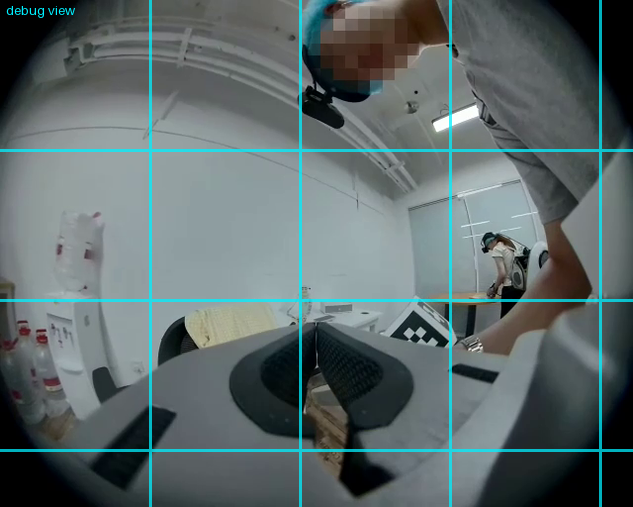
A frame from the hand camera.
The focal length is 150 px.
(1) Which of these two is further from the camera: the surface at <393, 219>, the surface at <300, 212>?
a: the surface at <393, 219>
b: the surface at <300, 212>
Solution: a: the surface at <393, 219>
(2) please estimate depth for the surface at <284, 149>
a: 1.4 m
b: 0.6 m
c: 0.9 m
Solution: a: 1.4 m
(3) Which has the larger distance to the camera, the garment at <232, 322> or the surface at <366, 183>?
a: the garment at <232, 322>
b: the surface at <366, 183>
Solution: b: the surface at <366, 183>
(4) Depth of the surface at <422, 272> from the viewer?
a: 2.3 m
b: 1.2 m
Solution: a: 2.3 m
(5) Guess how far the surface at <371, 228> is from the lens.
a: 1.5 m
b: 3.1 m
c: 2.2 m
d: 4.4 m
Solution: c: 2.2 m
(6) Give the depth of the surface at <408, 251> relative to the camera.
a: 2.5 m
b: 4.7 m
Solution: a: 2.5 m
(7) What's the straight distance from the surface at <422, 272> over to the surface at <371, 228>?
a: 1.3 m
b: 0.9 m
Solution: a: 1.3 m
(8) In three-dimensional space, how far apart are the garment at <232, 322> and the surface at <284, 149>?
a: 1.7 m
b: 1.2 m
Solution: a: 1.7 m
